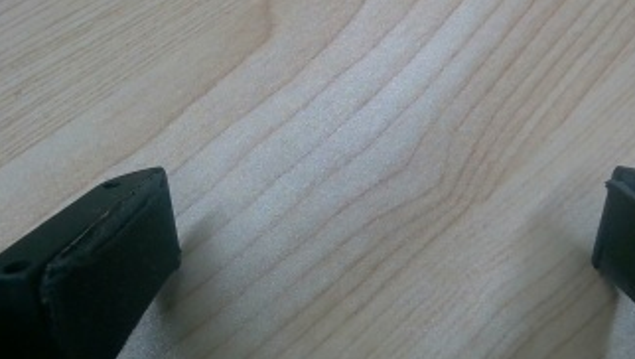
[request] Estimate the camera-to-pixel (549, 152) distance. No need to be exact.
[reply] 4 inches.
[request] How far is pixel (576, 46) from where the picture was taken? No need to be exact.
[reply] 4 inches.
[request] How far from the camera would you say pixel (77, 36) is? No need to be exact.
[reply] 5 inches.
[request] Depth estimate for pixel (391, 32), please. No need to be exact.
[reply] 5 inches.
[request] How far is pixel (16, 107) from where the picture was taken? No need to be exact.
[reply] 5 inches.
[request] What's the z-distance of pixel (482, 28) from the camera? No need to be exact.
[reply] 5 inches.
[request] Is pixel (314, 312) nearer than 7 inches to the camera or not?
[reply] Yes.
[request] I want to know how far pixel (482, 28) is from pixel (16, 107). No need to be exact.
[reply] 5 inches.
